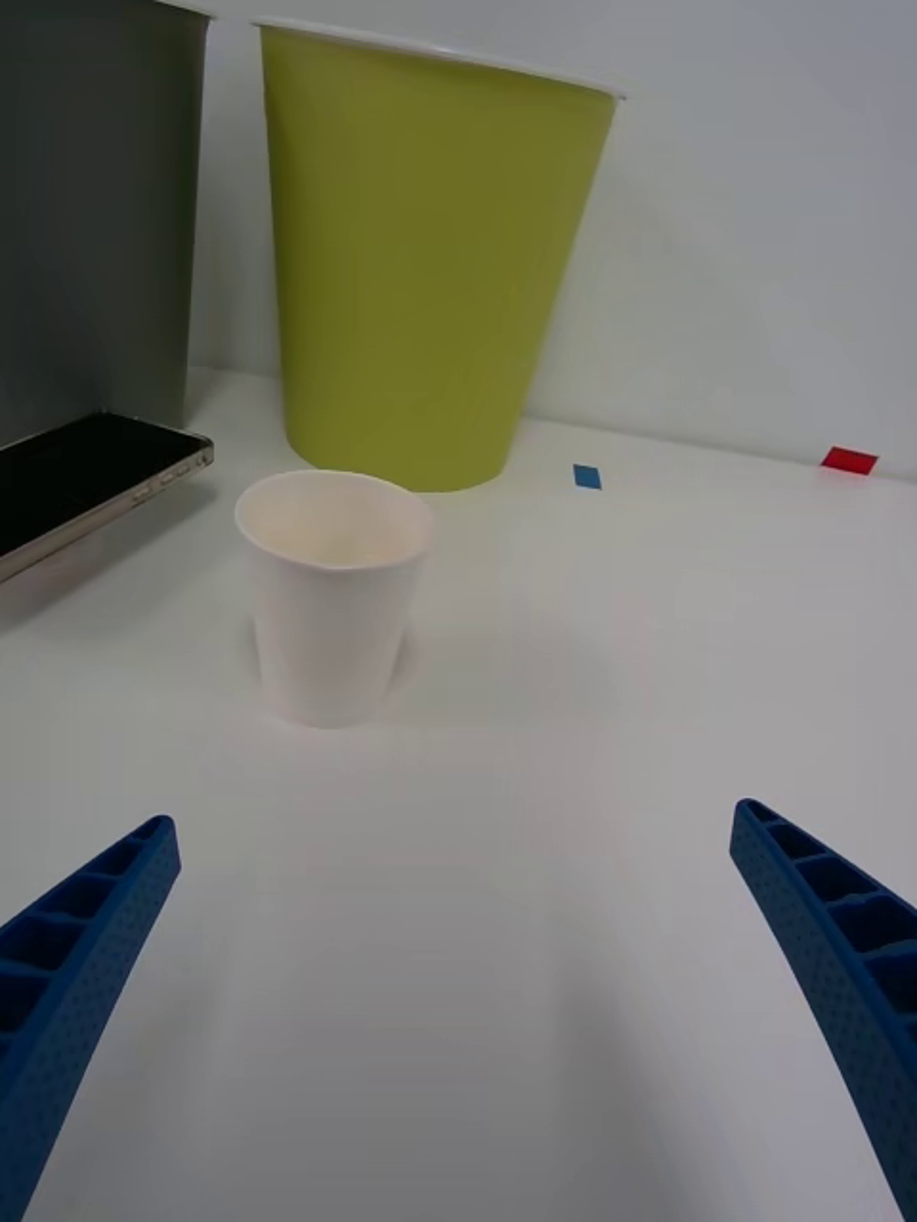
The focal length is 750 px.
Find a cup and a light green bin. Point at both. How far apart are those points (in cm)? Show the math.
Cup: at (333, 594), depth: about 25.1 cm
Light green bin: at (421, 268), depth: about 39.3 cm
Offset across the image: about 17.7 cm
Depth offset = 39.3 - 25.1 = 14.2 cm
Distance = sqrt(offset across the image^2 + depth offset^2) = sqrt(17.7^2 + 14.2^2) = 22.7 cm
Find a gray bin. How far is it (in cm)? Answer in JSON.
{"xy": [96, 212], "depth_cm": 36.5}
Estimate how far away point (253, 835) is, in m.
0.252
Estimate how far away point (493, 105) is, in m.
0.344
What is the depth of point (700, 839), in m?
0.283
